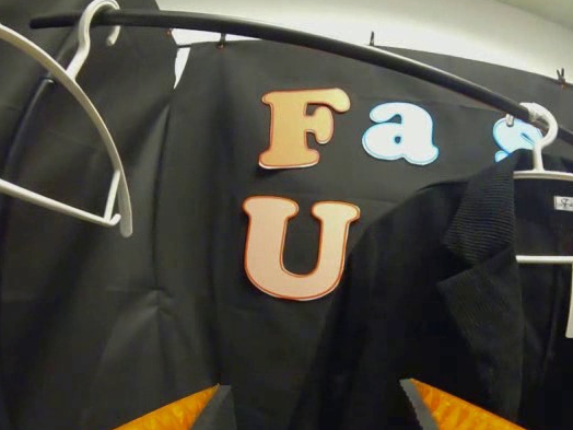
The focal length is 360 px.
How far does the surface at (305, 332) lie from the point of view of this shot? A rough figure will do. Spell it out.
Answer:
ninety centimetres
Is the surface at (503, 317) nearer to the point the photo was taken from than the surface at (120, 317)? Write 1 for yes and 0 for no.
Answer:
1
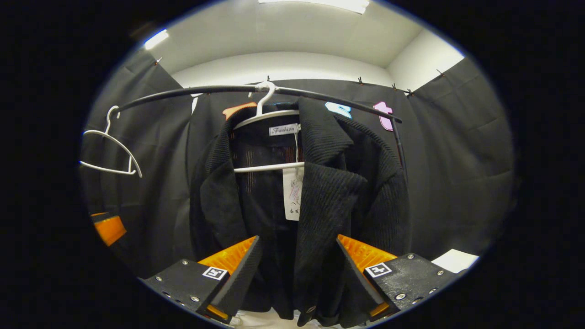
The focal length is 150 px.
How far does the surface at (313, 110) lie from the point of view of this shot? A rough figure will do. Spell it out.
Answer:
eighteen centimetres
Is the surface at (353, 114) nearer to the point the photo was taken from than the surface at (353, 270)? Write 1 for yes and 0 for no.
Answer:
0
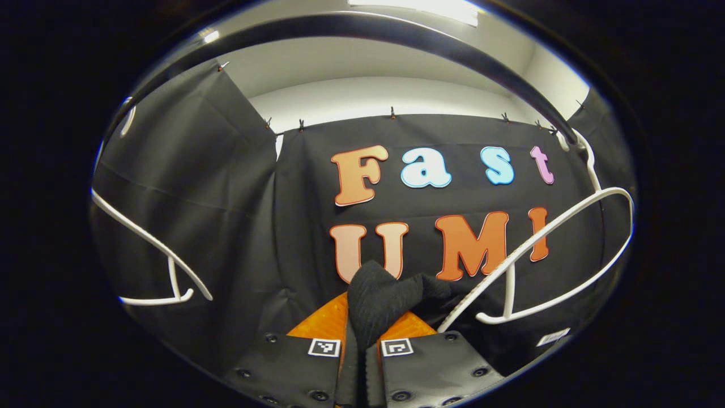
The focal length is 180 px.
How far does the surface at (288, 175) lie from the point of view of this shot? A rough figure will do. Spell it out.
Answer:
ninety centimetres
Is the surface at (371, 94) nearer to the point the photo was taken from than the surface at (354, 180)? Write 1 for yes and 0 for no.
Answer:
0
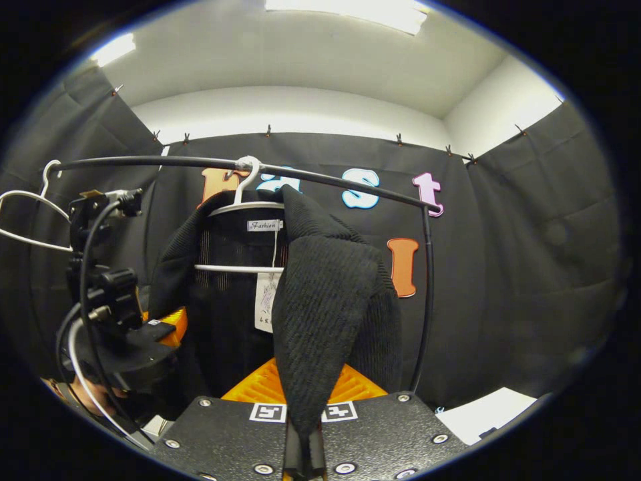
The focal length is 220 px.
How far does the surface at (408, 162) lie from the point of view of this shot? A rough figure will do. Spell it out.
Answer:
one hundred fourteen centimetres
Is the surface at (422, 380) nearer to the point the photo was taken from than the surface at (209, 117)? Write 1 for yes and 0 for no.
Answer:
1
